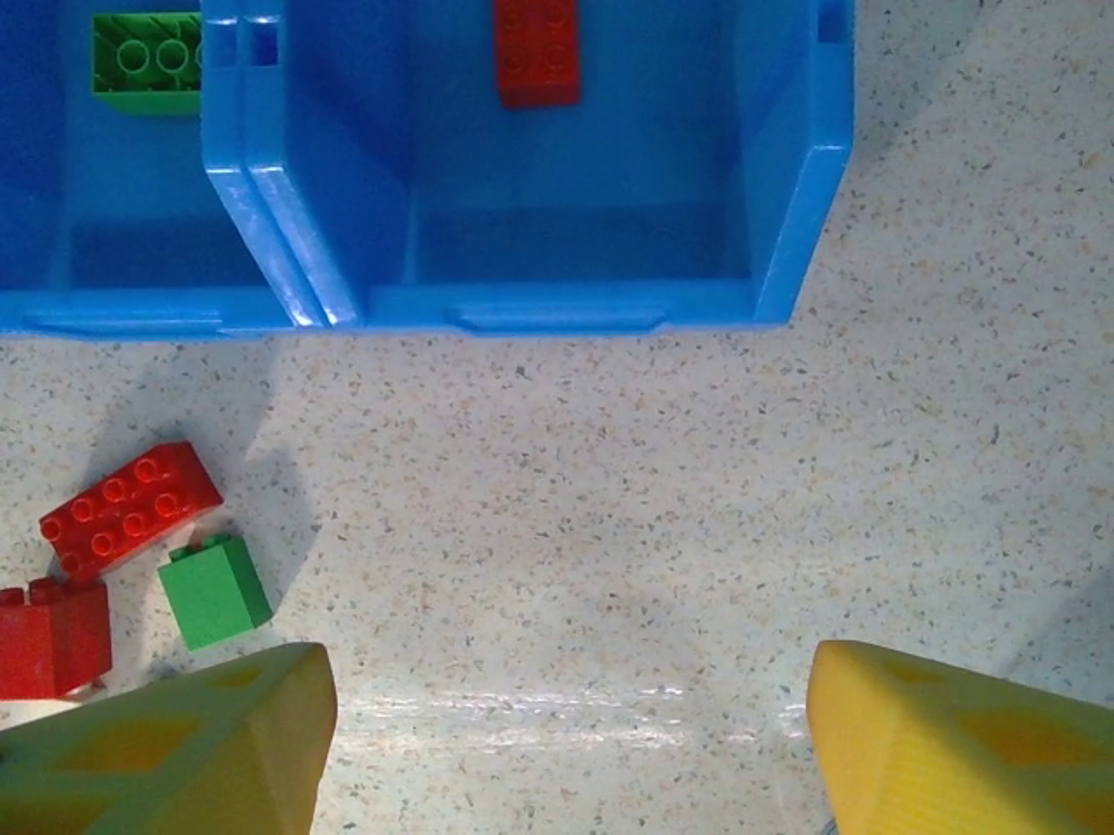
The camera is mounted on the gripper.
1. i want the green lego at x=211, y=581 where the red lego at x=164, y=487 is. how far left/right, up/down and forward/back in camera terms? In mm, please. Roughly is fine.
left 18 millimetres, up 39 millimetres, back 3 millimetres
2. Does the red lego at x=164, y=487 measure wider than 80 millimetres? (Y/N)
N
